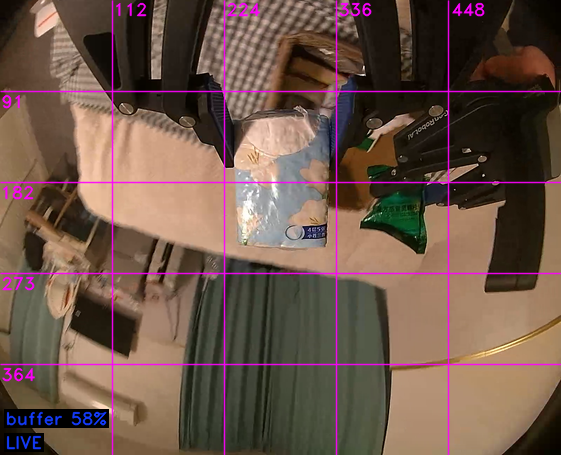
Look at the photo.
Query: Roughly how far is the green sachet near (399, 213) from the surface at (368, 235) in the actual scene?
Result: about 50.8 cm
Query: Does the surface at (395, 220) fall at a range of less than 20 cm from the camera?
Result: yep
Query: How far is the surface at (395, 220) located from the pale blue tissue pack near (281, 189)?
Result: about 13.0 cm
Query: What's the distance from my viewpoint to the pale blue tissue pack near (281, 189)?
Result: about 8.6 cm
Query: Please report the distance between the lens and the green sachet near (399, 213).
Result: about 16.6 cm
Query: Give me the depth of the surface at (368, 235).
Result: about 64.1 cm
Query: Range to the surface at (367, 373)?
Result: about 87.8 cm
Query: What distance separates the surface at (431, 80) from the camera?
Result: about 4.2 cm
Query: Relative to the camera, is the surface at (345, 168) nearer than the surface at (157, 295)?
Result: yep
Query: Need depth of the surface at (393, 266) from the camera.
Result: about 79.3 cm
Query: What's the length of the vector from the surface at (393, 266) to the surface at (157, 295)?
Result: about 188.9 cm
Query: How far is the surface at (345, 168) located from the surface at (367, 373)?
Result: about 107.9 cm
